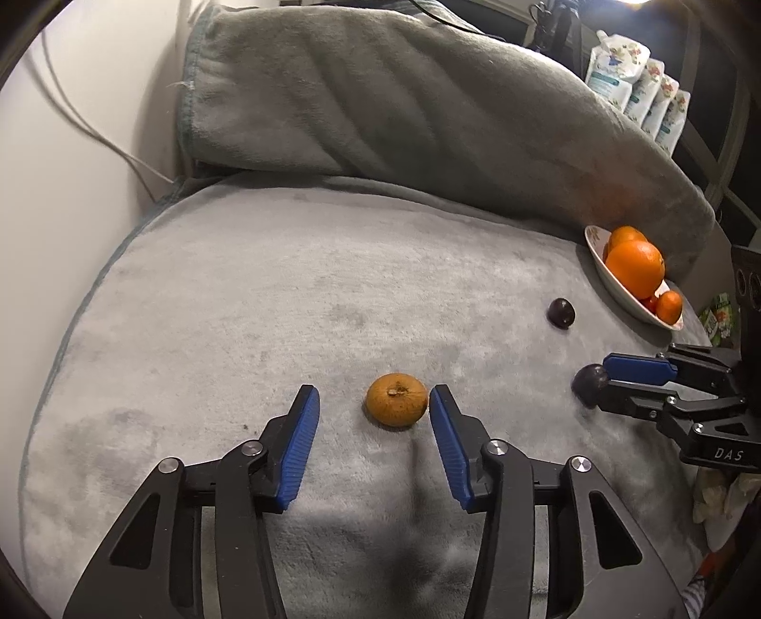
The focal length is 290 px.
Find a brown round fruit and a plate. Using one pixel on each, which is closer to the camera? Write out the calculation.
Brown round fruit: pixel (397, 398), depth ≈ 12.1 cm
Plate: pixel (595, 235), depth ≈ 29.0 cm
Comparison: 12.1 < 29.0
Answer: brown round fruit
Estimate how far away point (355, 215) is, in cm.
24.0
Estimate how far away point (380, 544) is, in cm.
8.9
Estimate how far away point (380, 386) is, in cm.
12.5
